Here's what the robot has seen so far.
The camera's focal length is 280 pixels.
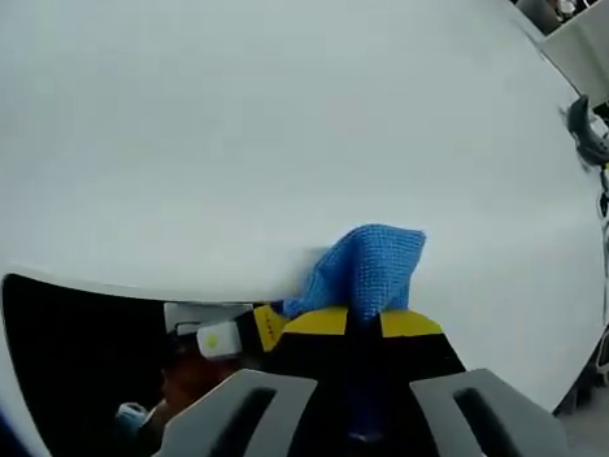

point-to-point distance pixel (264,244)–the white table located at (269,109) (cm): 7.7
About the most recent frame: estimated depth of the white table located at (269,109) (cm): 14.9
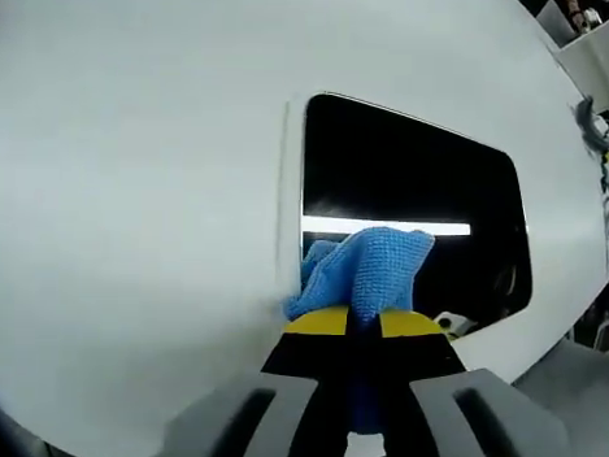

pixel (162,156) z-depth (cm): 12.5
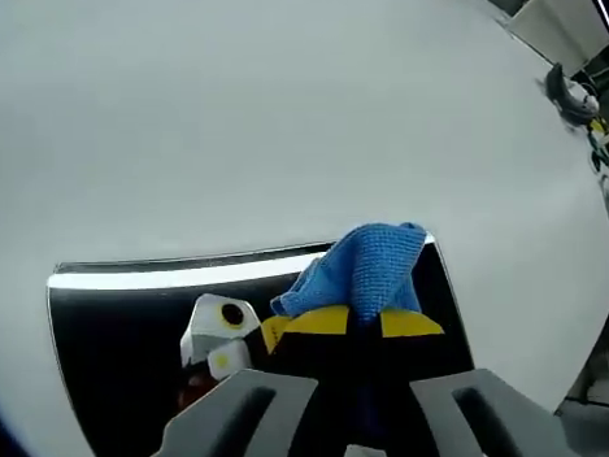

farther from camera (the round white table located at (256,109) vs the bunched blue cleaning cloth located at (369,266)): round white table
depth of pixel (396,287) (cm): 11.2
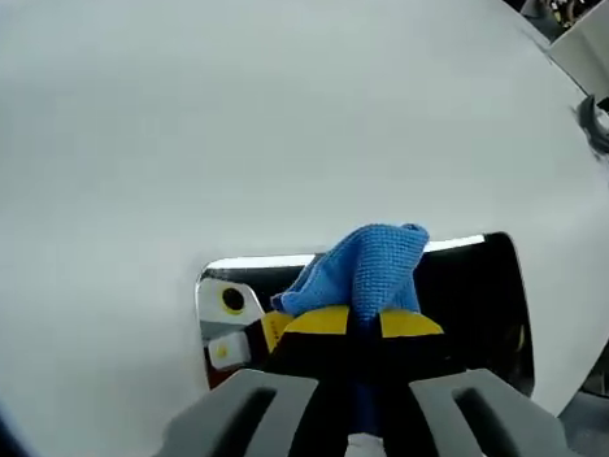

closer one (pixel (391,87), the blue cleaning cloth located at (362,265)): blue cleaning cloth located at (362,265)
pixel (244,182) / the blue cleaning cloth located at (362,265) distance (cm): 7.6
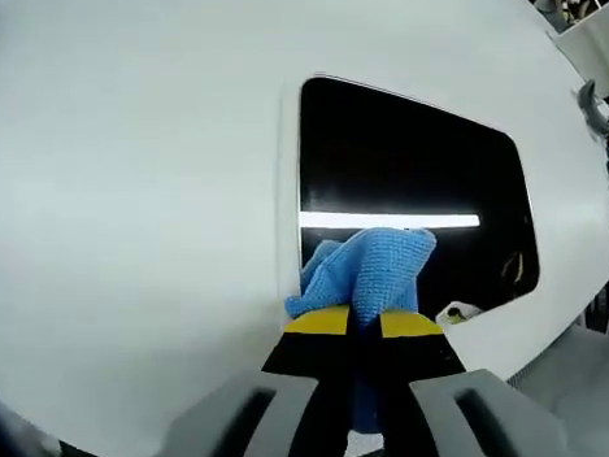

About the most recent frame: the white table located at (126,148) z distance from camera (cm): 12.1
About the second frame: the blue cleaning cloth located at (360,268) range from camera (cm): 11.8
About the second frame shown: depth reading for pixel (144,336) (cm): 11.0
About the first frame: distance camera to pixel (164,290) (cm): 11.3
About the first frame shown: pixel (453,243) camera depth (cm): 17.2
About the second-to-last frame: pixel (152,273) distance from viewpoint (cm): 12.1
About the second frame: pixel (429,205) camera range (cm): 17.1
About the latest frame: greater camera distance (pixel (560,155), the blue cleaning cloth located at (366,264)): pixel (560,155)
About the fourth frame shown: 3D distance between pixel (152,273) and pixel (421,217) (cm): 16.3
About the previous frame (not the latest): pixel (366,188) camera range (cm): 16.5
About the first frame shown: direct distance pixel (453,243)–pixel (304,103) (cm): 13.9
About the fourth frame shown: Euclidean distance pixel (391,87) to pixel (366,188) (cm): 10.5
